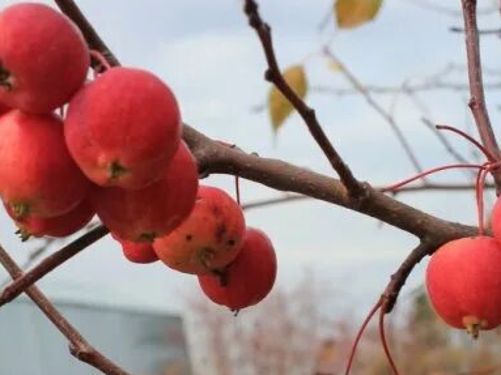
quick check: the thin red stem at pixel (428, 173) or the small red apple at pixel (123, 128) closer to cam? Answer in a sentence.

That's the small red apple.

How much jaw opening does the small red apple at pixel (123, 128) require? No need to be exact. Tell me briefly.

Around 3 cm across.

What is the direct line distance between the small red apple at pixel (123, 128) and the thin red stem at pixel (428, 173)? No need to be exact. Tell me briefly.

Close to 15 cm.

